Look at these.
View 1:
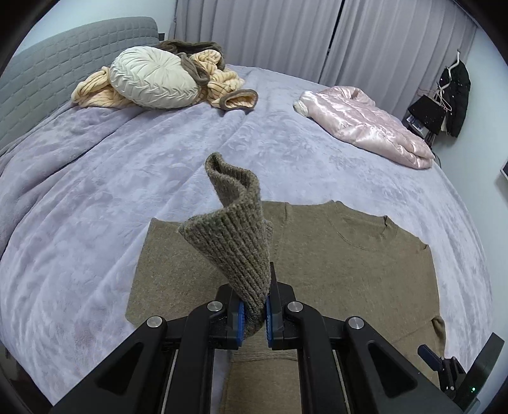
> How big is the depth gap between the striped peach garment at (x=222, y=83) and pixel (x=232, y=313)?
18.2 inches
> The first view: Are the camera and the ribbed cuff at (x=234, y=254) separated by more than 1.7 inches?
yes
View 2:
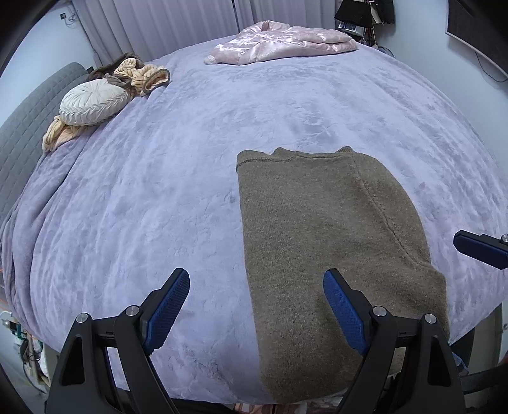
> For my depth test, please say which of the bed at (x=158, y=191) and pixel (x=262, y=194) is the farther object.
the bed at (x=158, y=191)
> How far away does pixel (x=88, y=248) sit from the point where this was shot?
10.5 inches
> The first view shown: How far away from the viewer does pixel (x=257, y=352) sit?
7.3 inches
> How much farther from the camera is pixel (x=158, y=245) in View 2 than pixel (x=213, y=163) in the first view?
6.0 inches
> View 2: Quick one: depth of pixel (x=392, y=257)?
6.0 inches
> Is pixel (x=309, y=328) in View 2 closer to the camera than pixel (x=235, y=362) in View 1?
yes
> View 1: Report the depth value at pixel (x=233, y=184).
3.3 inches
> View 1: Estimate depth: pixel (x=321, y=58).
44.5 inches
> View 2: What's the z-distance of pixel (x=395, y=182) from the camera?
7.2 inches
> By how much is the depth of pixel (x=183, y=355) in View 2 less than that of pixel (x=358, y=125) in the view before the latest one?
14.7 inches
